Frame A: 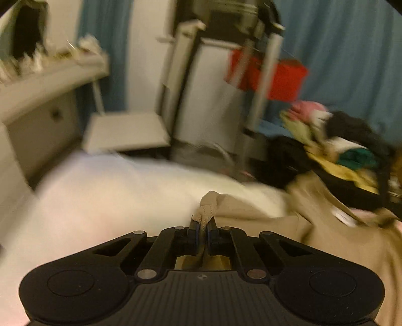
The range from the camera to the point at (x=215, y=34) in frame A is ninety-six centimetres.
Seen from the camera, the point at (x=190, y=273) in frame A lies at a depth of six centimetres.
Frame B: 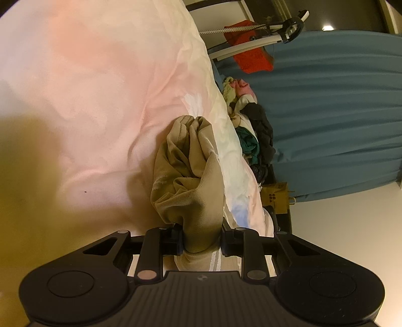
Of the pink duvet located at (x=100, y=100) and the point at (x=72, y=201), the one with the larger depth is the pink duvet located at (x=100, y=100).
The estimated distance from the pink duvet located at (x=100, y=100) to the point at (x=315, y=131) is one hundred seventy-one centimetres.
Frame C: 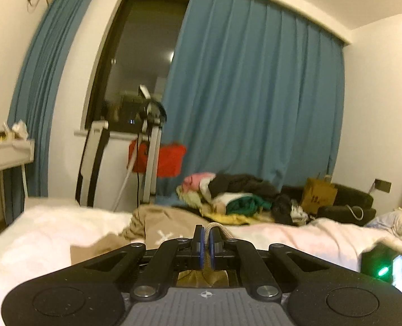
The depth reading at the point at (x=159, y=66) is one hundred sixty-four centimetres.
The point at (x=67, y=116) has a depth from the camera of one hundred forty-one centimetres.
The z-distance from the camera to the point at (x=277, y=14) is one hundred fifty-eight centimetres.
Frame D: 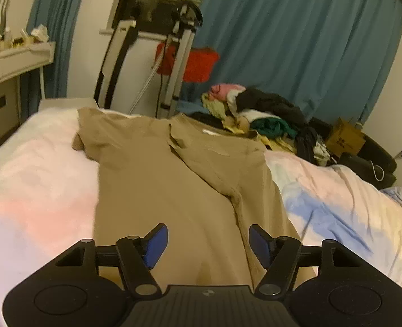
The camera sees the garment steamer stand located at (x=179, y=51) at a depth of eighty-five centimetres.
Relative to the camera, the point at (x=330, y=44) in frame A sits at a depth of seventy-two centimetres.
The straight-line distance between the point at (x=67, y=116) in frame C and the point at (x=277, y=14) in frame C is two hundred twelve centimetres.
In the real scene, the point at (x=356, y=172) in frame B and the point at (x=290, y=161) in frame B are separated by eighty-nine centimetres, point to point.
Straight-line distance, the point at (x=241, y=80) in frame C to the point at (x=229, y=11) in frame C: seventy centimetres.
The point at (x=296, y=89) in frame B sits one hundred twenty-five centimetres from the camera.
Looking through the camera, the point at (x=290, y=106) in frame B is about one hundred thirty-six centimetres away.
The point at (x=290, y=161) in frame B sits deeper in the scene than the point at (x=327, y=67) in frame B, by fifty-six centimetres.
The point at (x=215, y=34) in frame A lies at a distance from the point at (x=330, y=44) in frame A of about seventy-four centimetres.
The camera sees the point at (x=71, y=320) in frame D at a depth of four centimetres.
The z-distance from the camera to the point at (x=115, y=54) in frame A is ninety-nine centimetres.
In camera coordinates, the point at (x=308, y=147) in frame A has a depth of seventy-nine centimetres.
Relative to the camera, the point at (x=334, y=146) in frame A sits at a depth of seventy-one centimetres.
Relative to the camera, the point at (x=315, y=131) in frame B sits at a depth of one hundred forty-two centimetres.
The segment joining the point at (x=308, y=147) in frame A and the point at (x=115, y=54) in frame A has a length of one hundred thirty-three centimetres.
